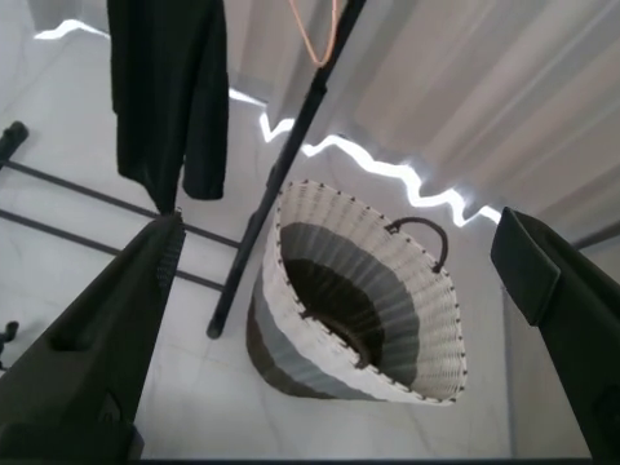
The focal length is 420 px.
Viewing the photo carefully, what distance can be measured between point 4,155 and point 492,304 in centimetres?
158.5

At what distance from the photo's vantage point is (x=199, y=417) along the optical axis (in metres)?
1.019

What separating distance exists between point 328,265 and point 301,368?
0.314 metres

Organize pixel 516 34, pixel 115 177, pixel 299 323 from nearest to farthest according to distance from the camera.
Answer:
1. pixel 299 323
2. pixel 516 34
3. pixel 115 177

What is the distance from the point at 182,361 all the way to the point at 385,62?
38.07 inches

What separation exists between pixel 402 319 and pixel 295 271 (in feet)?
1.019

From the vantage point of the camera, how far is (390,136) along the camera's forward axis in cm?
138.3

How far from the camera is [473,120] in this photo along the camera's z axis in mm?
1232

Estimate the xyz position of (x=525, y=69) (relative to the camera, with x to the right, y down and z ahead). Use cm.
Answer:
(54.6, -41.4, 104.8)

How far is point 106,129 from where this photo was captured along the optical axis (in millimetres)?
1265

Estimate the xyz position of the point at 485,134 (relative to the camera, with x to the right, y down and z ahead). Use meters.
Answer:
(0.530, -0.295, 1.255)

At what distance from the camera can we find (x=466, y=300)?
1.432m

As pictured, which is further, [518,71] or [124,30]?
[518,71]

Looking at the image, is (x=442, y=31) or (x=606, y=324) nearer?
(x=606, y=324)

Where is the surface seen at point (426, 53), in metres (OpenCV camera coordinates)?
(0.308, -0.470, 1.090)

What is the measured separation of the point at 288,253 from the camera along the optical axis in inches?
42.92

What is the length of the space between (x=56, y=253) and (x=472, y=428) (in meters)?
1.272

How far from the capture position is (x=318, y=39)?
43.69 inches

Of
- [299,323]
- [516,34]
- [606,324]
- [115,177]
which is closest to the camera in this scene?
[606,324]

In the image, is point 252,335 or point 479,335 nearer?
point 252,335

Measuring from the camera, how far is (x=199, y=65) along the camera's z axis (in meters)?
0.421

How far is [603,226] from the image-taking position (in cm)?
134.9

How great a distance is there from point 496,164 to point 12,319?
1.431 meters
